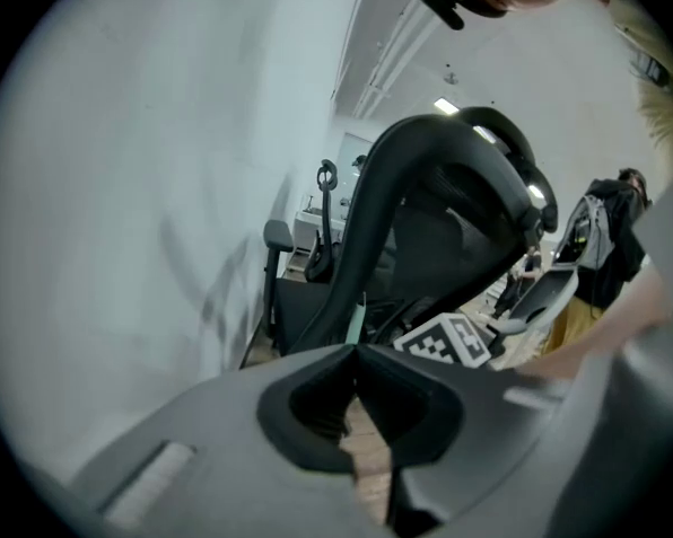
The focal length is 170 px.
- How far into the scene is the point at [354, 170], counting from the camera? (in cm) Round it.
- About 258cm from the camera.
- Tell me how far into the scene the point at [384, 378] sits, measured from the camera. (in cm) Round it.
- The point at [384, 378] sits about 8cm away.
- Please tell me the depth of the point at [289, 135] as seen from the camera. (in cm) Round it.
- Looks like 64cm.
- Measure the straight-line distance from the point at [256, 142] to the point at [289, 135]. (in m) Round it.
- Around 0.36m, point to point.
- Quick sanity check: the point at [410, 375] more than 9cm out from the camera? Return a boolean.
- false
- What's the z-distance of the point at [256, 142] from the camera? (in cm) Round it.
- Roughly 39cm from the viewpoint.
